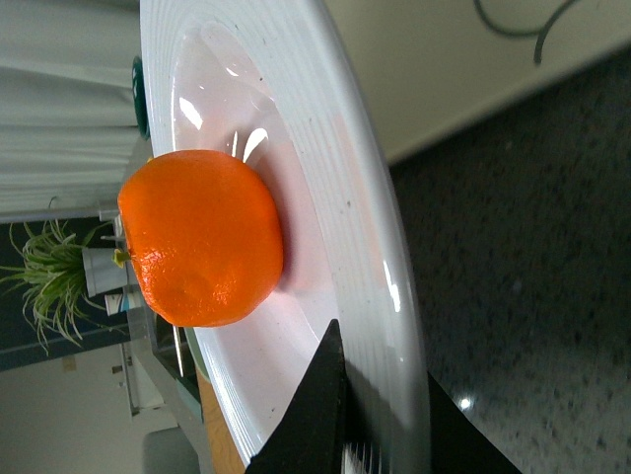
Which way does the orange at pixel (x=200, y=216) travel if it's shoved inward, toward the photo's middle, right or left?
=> right
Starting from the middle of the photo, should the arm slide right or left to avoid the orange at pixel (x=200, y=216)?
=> right
